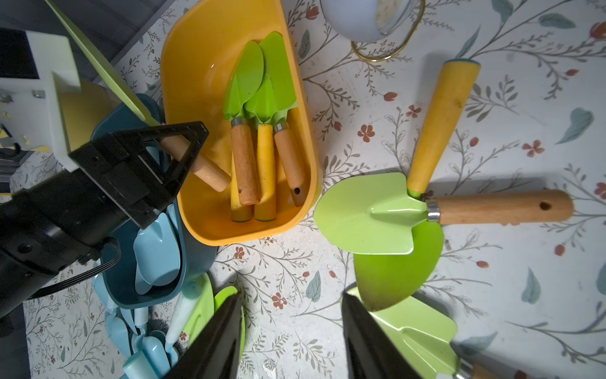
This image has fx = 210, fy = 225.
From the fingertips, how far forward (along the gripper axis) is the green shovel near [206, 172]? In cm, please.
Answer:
~14.7 cm
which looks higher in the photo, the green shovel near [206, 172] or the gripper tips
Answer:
the green shovel near [206, 172]
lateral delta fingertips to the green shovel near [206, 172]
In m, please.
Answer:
left: 0.096 m
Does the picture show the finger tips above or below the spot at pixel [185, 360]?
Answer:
above
